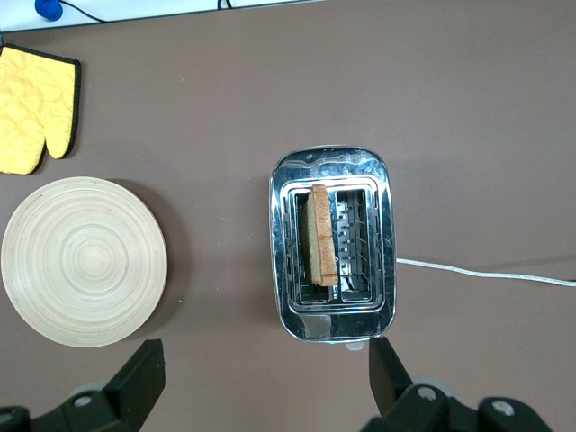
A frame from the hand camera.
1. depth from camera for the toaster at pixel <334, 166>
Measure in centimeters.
Estimated at 42.9 cm.
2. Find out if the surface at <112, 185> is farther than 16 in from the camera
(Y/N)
Y
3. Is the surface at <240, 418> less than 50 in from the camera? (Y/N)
Y
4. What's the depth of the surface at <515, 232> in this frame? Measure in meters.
0.589 m.
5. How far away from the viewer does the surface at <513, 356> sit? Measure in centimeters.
Roughly 59.4 cm.
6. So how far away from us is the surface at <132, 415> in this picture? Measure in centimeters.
Estimated at 11.9 cm.
